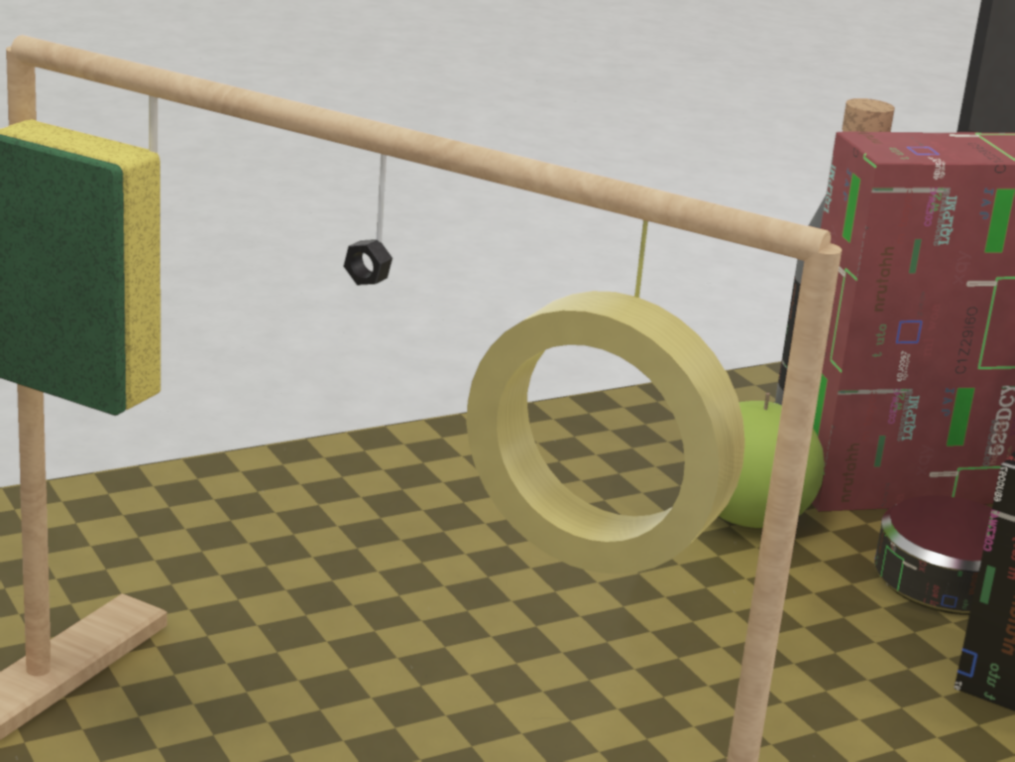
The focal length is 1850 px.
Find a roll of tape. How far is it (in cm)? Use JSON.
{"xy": [535, 485], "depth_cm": 70.1}
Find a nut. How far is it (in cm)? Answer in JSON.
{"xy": [377, 258], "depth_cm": 70.9}
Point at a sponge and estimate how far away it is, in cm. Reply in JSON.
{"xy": [79, 266], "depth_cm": 75.8}
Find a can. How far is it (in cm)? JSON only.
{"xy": [933, 551], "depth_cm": 103.3}
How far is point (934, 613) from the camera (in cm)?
104.0
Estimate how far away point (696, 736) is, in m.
0.913
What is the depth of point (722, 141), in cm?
422.1
